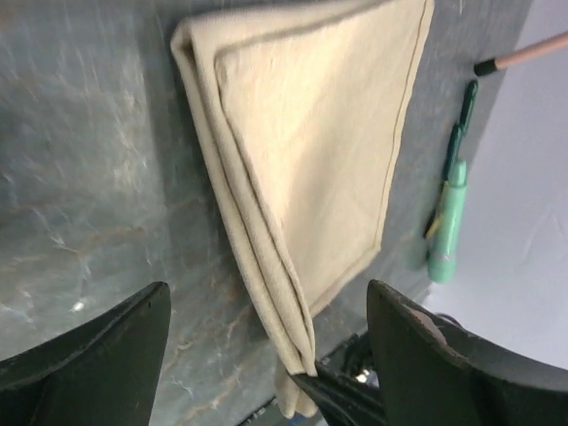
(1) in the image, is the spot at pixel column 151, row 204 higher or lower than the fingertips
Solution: higher
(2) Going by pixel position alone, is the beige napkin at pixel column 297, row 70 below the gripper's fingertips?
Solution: no
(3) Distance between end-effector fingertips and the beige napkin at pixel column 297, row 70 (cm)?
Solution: about 11.5 cm
